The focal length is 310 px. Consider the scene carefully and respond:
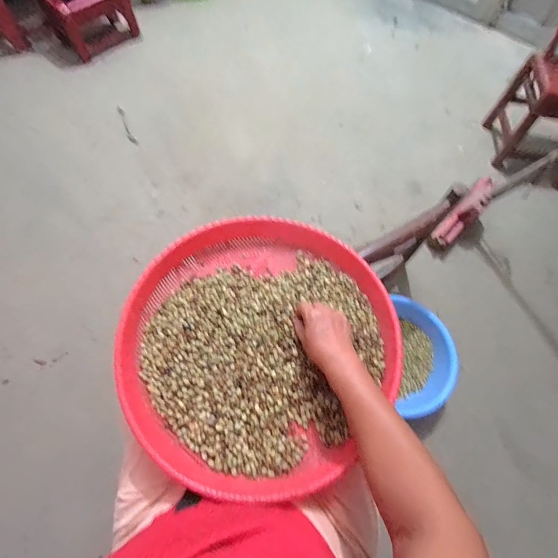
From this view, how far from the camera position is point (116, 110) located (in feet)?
4.772

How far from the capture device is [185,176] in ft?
4.516

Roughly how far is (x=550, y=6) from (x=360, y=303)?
5.151 feet

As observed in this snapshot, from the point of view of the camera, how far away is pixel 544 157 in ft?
4.129

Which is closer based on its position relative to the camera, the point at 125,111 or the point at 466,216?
the point at 466,216

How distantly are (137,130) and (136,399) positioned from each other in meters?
1.373

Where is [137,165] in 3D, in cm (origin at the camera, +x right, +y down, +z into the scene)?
(-61.8, -49.5, 133.2)

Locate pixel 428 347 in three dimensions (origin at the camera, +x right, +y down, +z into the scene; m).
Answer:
(0.458, 0.210, 0.934)

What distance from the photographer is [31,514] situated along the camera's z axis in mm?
756

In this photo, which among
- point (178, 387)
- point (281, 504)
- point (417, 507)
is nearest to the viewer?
point (417, 507)

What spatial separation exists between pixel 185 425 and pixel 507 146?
1.679 m

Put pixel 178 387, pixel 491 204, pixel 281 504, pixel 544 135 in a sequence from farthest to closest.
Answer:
pixel 491 204
pixel 544 135
pixel 178 387
pixel 281 504

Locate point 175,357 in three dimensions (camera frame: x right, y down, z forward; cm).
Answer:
(-17.2, 13.0, 50.9)

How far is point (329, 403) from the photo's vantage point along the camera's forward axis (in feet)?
1.640

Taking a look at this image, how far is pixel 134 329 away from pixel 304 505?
375mm

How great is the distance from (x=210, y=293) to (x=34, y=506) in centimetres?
74.8

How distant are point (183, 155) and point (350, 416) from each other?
137.7 cm

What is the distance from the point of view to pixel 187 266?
23.46 inches

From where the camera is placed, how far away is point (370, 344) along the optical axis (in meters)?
0.538

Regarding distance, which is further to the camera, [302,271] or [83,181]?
[83,181]

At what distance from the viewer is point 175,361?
507 millimetres

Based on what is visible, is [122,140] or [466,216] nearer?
[466,216]

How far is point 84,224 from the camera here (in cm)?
121.2
